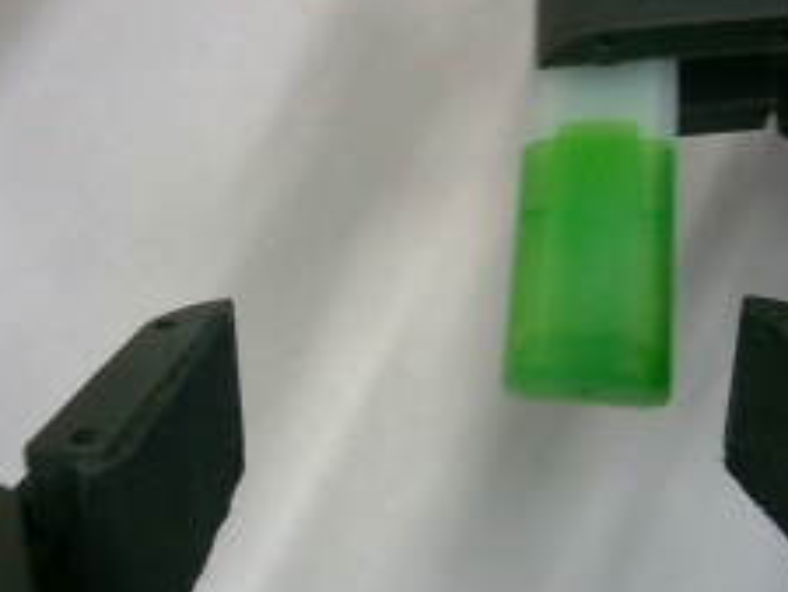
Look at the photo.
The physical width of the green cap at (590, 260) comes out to 2.3 cm.
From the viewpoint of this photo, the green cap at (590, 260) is 11.4 cm away.
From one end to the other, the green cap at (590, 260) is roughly 4.3 cm.
